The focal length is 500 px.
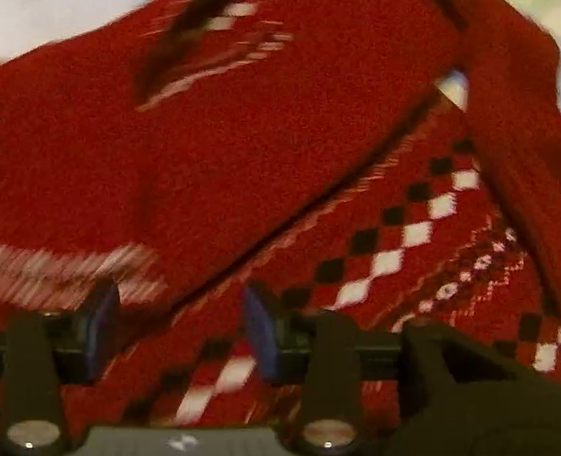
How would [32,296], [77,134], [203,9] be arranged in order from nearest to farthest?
[32,296] < [77,134] < [203,9]

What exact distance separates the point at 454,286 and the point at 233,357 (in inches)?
4.36

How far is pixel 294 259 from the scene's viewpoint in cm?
24.1

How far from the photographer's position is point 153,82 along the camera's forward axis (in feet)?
0.94

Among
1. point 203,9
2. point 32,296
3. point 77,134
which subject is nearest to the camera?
point 32,296

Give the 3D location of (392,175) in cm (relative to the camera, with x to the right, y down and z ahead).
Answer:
(6.0, -2.7, 27.0)

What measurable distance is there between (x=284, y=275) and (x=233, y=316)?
3.1cm

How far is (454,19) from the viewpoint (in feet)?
1.13

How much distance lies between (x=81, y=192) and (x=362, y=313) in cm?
14.7

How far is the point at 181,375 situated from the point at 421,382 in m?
0.15

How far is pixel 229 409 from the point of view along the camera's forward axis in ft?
0.67

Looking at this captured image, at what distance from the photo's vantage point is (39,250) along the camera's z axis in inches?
8.90

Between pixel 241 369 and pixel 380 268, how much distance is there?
81 millimetres

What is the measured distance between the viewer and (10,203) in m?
0.23

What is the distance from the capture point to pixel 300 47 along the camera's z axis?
31.3 centimetres

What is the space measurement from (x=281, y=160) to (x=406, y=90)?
9.8 centimetres

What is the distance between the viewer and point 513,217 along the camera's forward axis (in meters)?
0.26

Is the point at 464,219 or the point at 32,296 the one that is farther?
the point at 464,219

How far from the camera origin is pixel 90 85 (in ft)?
0.88

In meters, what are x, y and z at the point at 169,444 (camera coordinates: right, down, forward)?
(-0.014, 0.029, 0.064)

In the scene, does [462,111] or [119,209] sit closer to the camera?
[119,209]

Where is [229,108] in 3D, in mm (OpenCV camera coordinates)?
(-27, -66, 281)

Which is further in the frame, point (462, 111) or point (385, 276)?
point (462, 111)
